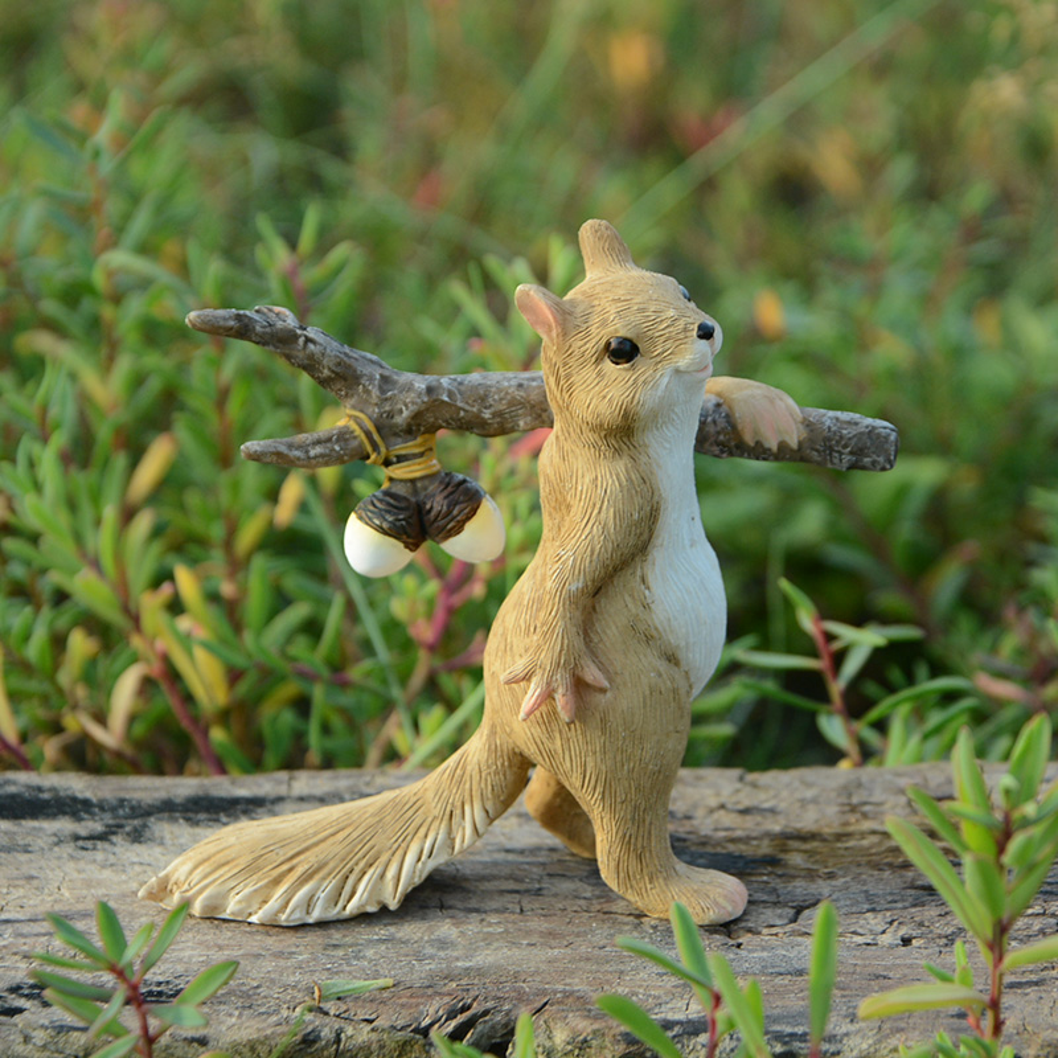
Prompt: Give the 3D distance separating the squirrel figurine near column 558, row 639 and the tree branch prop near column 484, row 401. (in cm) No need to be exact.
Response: It's about 5 cm.

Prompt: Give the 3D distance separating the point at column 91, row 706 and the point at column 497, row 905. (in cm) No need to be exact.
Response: It's about 13 cm.

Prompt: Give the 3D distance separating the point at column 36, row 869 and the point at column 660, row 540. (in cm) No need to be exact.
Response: It's about 15 cm.

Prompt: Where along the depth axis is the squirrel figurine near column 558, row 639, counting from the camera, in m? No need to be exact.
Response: Estimated at 0.35 m.

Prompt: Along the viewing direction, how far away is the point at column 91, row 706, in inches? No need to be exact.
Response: Roughly 18 in.

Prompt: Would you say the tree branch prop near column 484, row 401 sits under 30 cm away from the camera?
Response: no

